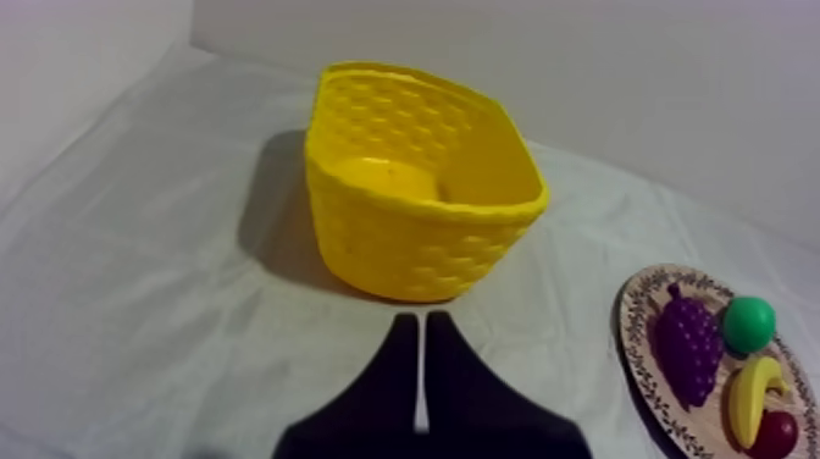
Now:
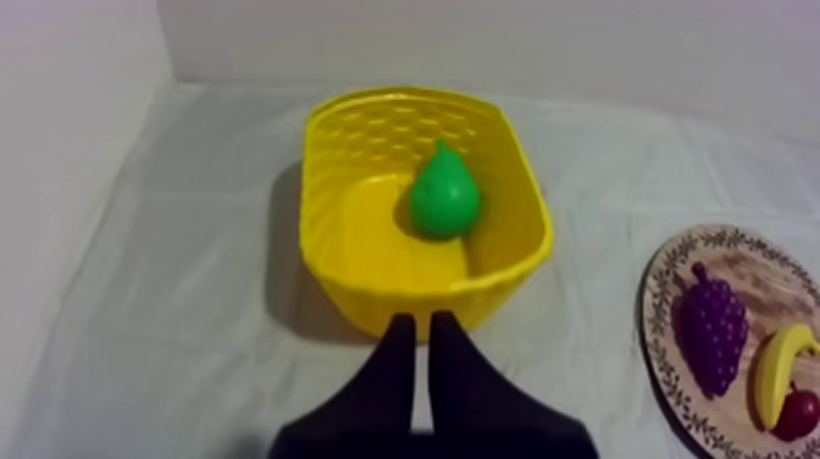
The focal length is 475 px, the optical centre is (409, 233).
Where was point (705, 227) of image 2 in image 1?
[677, 266]
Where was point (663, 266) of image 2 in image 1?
[637, 288]
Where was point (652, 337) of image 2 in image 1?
[629, 343]
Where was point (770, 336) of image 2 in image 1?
[740, 369]
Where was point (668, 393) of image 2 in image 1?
[646, 396]
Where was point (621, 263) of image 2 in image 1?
[597, 279]
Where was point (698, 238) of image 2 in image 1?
[670, 274]
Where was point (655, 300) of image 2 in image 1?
[631, 314]
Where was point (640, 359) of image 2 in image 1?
[617, 362]
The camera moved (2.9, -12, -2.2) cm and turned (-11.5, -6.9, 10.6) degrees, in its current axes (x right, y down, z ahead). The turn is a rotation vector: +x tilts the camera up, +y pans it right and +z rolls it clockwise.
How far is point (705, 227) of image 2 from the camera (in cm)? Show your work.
Same point in image 1: (677, 266)
Lens distortion: too large to triangulate
Depth ≈ 50.0 cm
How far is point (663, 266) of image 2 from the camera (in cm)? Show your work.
Same point in image 1: (637, 288)
Lens distortion: too large to triangulate
Depth ≈ 46.2 cm
